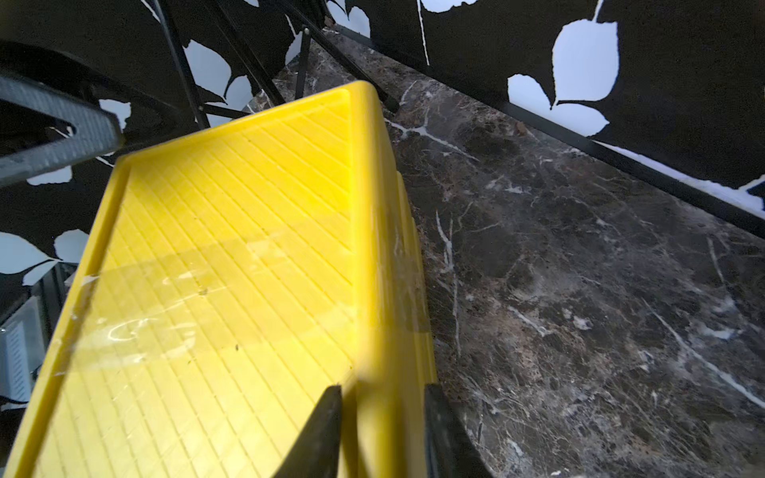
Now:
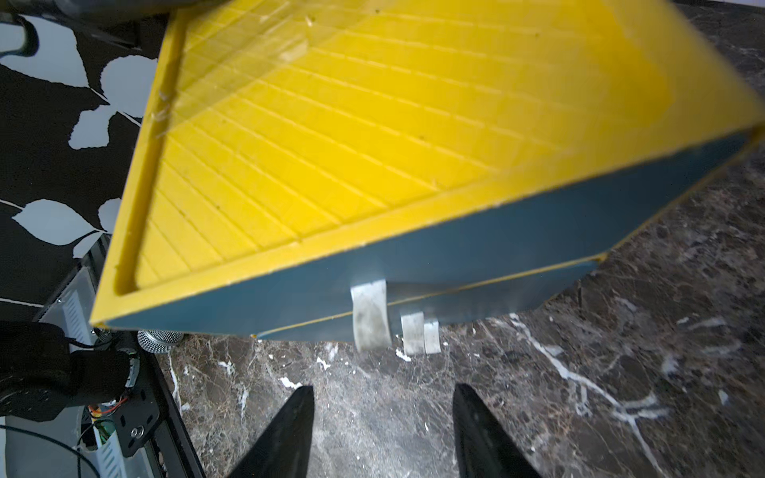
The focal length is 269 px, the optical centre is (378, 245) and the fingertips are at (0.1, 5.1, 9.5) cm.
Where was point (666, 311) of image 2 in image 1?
[544, 462]
